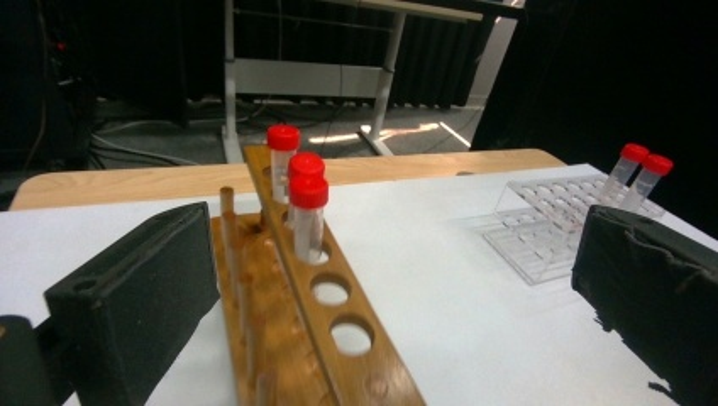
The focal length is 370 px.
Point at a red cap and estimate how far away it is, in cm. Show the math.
Location: (307, 186)
Opposite edges: (290, 192), (327, 192)
Span in the image = 327 - 290 = 37 px
Actual span ≈ 1.9 cm
Depth = focal length · actual span / span in the image = 370 · 1.9 / 37 = 19.0 cm
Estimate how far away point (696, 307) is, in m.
0.061
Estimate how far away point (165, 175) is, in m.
0.432
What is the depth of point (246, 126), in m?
1.880
